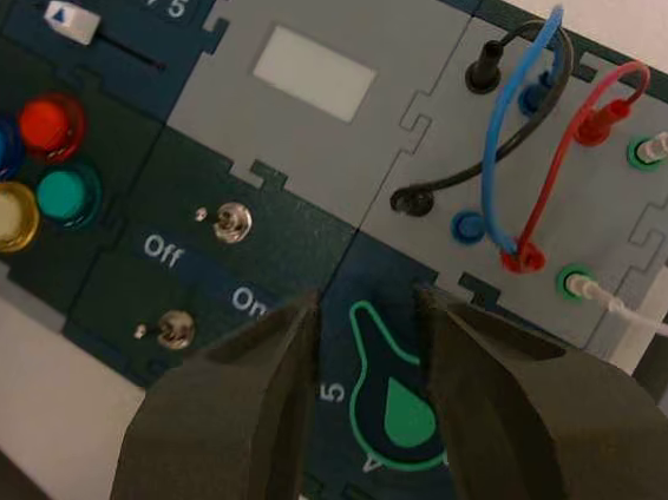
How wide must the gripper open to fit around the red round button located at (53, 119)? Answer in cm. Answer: around 2.8 centimetres
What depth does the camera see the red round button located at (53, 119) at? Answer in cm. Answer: around 22.4 centimetres
